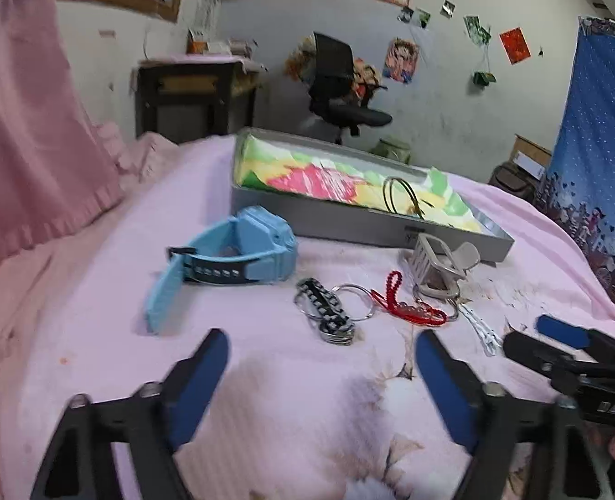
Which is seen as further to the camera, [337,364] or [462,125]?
[462,125]

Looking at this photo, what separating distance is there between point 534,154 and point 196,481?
6.496ft

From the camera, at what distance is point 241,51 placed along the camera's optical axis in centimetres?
133.9

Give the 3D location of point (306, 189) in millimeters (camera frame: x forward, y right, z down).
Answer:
(328, -2, -72)

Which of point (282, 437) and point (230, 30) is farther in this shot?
point (230, 30)

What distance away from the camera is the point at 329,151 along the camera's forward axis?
45.1 centimetres

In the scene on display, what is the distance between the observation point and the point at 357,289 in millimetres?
191

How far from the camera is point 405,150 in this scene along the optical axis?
75.83 inches

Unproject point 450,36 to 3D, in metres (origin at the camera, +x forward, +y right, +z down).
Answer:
(1.568, 1.123, -1.758)

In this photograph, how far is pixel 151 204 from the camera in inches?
10.04

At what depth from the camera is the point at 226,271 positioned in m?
0.162

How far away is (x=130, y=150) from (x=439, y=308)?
0.800m

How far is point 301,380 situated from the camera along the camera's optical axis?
118 millimetres

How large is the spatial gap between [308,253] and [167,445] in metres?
0.173

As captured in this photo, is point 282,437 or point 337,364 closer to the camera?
point 282,437

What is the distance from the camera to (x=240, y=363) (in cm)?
12.1

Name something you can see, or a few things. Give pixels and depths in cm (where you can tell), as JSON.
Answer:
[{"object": "light blue watch", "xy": [231, 255]}, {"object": "black office chair", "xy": [344, 91], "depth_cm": 181.1}, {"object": "wooden desk", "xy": [189, 91], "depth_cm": 82.9}, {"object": "red cord bracelet", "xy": [406, 303]}, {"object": "ring", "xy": [337, 337]}, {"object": "pink curtain", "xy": [21, 122]}]

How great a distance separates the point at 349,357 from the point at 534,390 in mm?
158
